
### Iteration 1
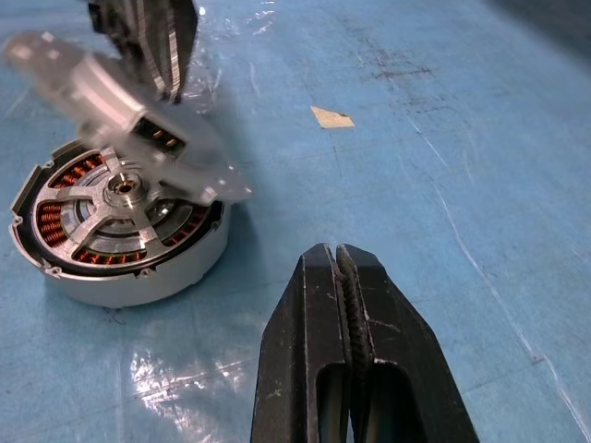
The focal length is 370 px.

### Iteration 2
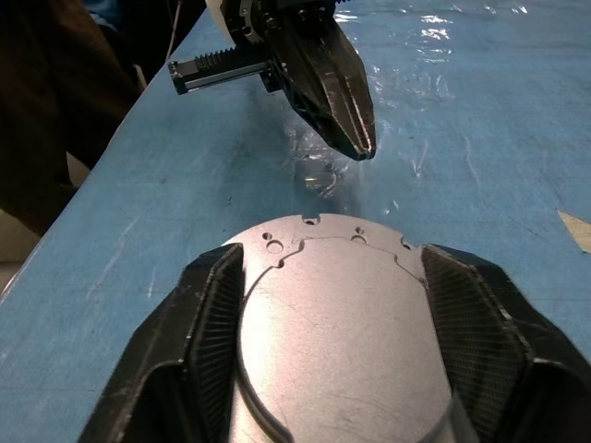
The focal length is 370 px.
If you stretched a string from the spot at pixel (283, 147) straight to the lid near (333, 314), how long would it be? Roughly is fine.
About 15 cm
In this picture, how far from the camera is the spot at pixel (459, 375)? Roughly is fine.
About 8 cm
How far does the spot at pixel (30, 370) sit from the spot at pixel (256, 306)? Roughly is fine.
About 11 cm
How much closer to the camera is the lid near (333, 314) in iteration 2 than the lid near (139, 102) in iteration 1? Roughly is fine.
2 cm
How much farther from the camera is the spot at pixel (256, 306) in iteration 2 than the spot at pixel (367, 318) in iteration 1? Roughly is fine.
2 cm
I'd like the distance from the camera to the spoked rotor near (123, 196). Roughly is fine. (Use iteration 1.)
About 16 cm
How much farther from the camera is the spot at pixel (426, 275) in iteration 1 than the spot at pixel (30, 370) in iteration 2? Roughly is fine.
5 cm
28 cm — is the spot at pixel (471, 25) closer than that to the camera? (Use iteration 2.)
Nope
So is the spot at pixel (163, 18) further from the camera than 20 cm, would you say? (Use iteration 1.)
Nope
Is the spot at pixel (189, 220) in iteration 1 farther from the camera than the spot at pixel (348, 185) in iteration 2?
Nope
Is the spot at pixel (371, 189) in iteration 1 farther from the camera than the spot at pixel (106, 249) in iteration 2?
Yep
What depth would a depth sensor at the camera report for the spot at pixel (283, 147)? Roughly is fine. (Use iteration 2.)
About 22 cm
